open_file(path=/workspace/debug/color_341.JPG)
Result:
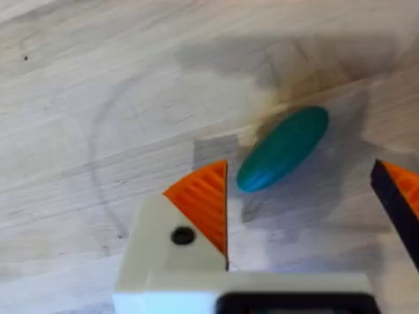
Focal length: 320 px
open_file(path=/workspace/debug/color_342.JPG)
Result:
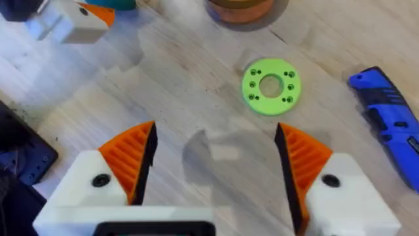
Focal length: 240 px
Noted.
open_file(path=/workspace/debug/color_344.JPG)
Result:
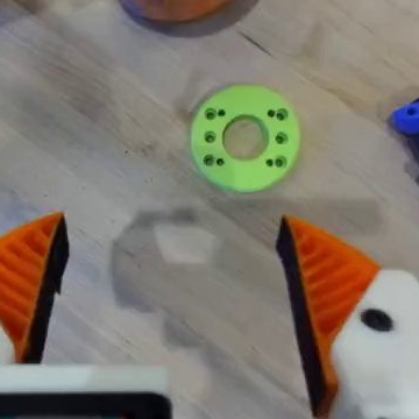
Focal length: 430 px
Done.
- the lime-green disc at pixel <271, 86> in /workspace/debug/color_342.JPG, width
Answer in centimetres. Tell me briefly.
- 8.9 centimetres
